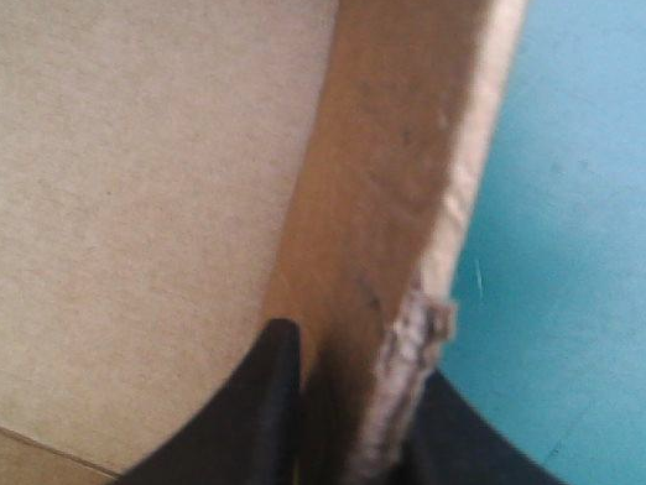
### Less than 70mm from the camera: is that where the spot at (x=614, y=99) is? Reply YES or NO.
NO

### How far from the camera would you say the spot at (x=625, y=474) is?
around 183mm

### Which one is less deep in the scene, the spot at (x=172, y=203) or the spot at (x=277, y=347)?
the spot at (x=277, y=347)

